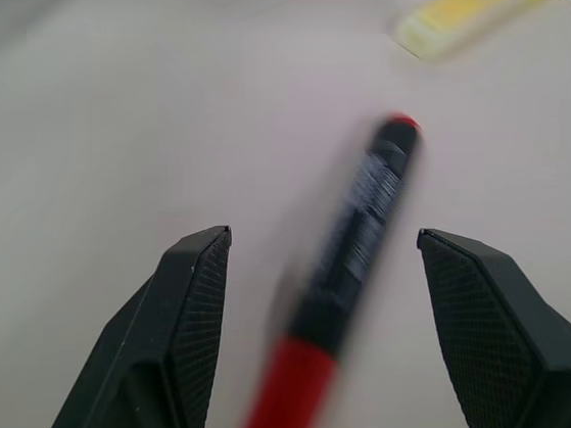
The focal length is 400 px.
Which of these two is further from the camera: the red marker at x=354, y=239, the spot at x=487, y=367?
The red marker at x=354, y=239
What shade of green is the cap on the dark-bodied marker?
The cap isn't green; it is red.
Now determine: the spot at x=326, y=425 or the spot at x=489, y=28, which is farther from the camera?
The spot at x=489, y=28
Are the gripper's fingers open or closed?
The gripper's fingers are open.
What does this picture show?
A blurry view of a black marker with a red cap lying on a pale surface between two black gripper fingers, with part of a yellow and whitish object at the top right.
